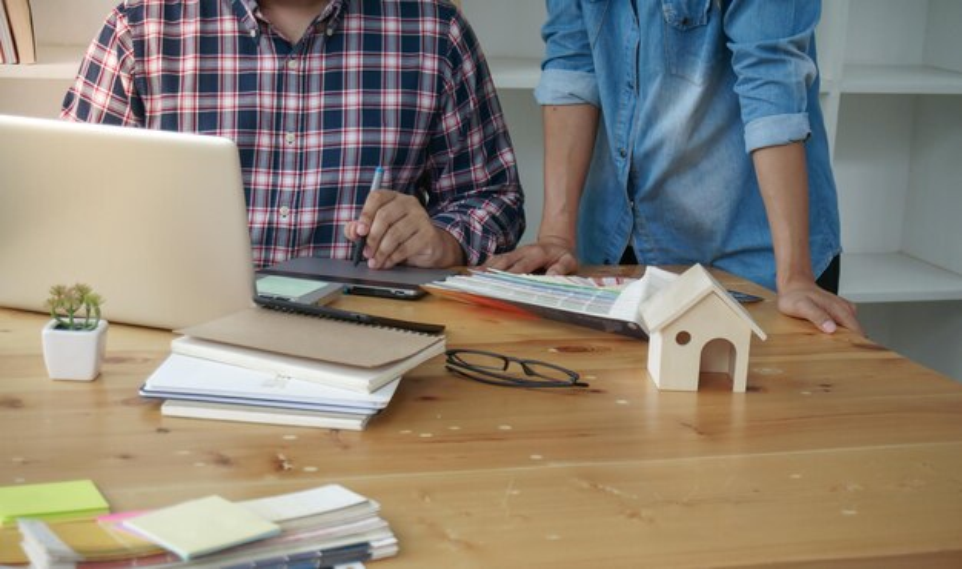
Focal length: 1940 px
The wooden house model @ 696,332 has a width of 0.10 m.
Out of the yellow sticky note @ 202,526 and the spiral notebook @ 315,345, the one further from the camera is the spiral notebook.
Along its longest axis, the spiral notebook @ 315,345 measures 0.21 m.
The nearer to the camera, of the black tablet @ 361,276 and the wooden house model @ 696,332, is the wooden house model.
